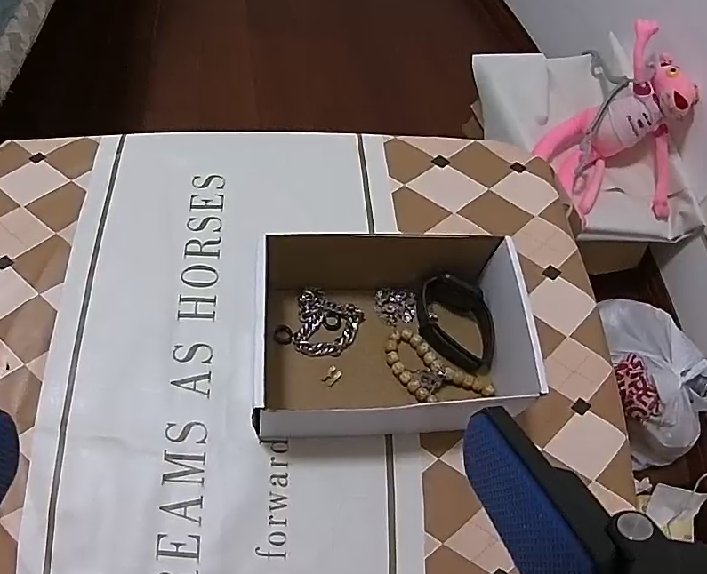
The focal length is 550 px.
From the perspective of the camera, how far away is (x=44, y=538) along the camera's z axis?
0.293m

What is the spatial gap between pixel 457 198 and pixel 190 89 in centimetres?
89.8

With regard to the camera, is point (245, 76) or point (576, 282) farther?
point (245, 76)

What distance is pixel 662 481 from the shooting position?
0.821 meters

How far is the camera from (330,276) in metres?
0.405

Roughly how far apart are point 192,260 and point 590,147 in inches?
29.80

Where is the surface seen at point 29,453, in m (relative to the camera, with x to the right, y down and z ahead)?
(-0.219, 0.122, 0.320)

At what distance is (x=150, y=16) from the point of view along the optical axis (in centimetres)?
129.8

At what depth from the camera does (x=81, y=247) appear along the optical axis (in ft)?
1.339

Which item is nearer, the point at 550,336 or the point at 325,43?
the point at 550,336

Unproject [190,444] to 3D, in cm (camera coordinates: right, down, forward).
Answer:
(-10.6, 10.8, 34.7)

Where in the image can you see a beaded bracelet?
(421, 363)

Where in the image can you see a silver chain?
(326, 323)

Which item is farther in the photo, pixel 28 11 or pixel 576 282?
pixel 28 11

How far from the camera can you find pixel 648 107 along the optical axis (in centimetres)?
82.1

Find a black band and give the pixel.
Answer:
(456, 329)

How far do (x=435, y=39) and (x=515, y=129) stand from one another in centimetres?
61.4

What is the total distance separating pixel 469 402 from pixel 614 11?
3.338 ft

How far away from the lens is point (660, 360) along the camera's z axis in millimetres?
764

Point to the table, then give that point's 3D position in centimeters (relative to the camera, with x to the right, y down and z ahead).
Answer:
(109, 449), at (-16.1, 11.4, 33.4)

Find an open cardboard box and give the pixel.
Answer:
(399,420)

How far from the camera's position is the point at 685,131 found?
82.9cm
